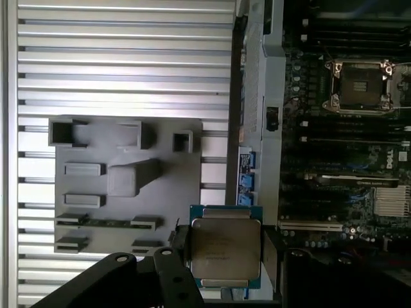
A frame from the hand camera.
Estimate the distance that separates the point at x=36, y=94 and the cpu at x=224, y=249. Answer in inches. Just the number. 15.1
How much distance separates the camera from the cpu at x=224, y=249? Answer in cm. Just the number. 15.5
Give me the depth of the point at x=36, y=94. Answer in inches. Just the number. 15.0
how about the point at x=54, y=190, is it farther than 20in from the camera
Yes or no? No.
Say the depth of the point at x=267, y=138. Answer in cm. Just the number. 20.7
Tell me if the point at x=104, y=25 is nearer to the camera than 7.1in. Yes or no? No.
